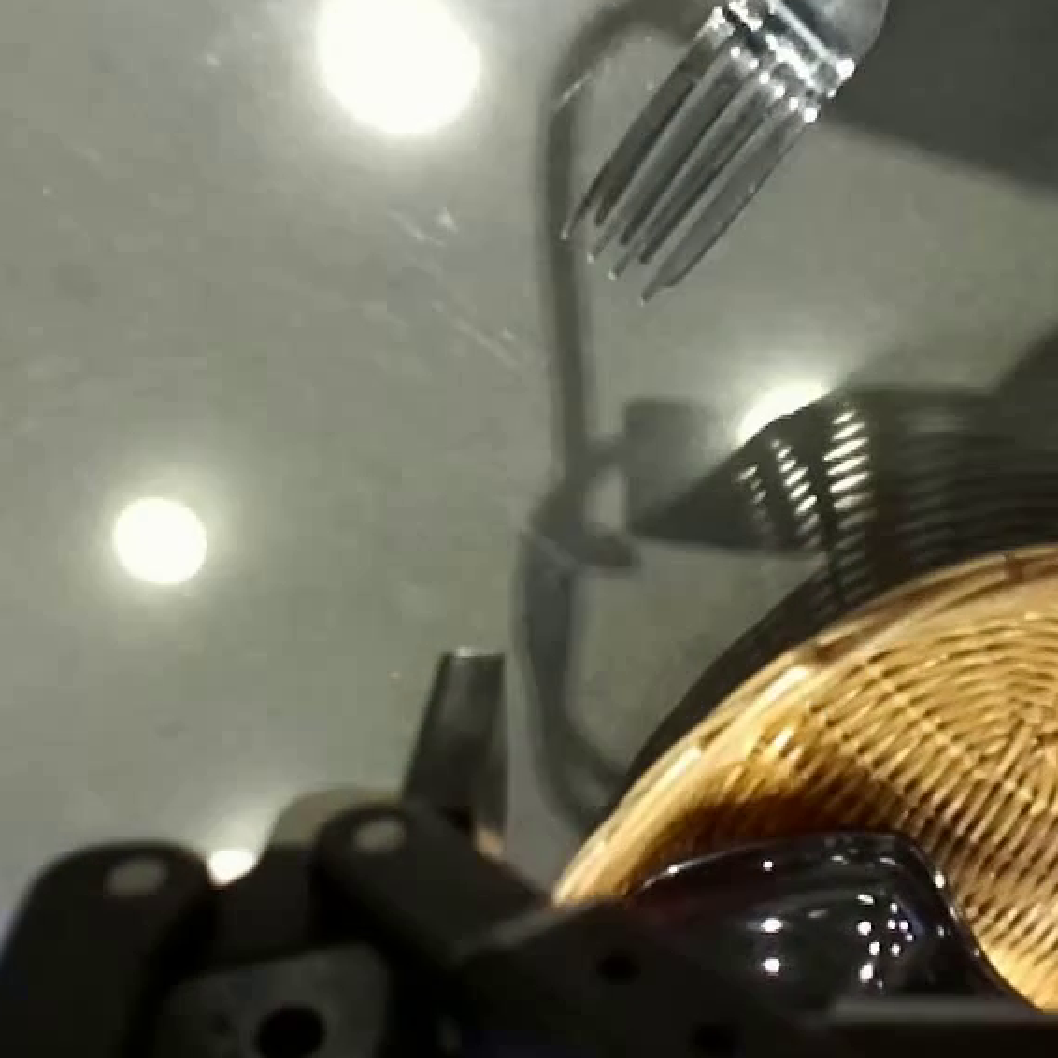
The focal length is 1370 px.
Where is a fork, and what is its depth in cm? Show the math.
Location: (748, 88)
Edge pixels: (703, 27), (818, 116)
Size in pixels = √((818 − 703)² + (116 − 27)²) = 145 px
Physical size ≈ 2.6 cm
Distance = focal length × physical size / size in pixels = 1370 × 2.6 / 145 = 24.6 cm
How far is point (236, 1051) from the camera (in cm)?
11.0
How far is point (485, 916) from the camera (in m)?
0.10
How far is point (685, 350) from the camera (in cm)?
27.1
